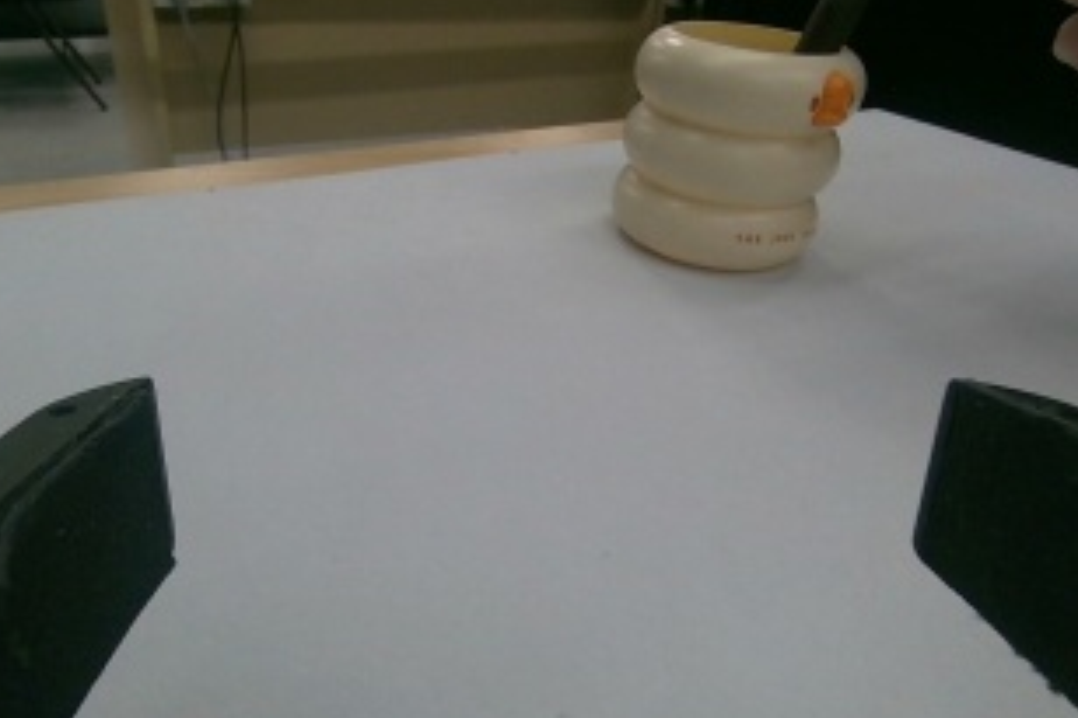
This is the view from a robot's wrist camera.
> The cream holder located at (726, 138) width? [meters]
0.095 m.
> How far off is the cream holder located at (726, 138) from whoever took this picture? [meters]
0.336 m.
